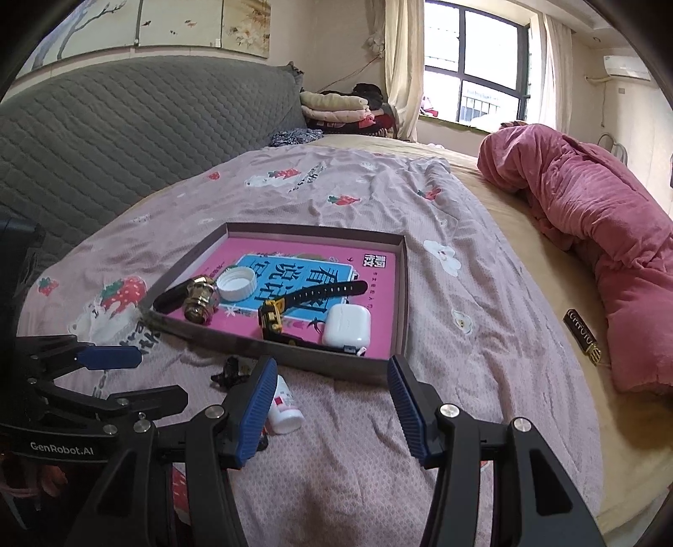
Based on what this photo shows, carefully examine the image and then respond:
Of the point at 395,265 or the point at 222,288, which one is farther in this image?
the point at 395,265

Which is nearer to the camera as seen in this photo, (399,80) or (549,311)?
(549,311)

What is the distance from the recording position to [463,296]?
30.3 cm

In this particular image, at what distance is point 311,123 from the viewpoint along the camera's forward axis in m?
1.646

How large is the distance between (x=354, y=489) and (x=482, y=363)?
18.1 centimetres

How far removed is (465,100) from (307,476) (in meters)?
3.812

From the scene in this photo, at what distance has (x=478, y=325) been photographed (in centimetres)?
27.6

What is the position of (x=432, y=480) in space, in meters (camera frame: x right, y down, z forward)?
(0.074, 0.139, 0.147)

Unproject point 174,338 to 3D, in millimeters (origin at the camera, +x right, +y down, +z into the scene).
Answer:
(-180, 50, 249)

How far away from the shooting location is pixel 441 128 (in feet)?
7.167

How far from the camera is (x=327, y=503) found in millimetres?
136

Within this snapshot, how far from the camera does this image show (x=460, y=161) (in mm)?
1096

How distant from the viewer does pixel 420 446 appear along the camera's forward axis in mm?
67

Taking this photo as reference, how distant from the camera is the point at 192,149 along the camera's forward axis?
0.779 m

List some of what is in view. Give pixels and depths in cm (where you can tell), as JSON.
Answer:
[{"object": "dark tube", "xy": [582, 335]}, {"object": "pill bottle", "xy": [284, 406], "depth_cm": 18.1}, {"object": "red blanket", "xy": [588, 227]}]

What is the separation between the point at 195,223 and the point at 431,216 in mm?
495

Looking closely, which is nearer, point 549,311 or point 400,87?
point 549,311

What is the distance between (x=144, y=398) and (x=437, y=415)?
5.69 inches
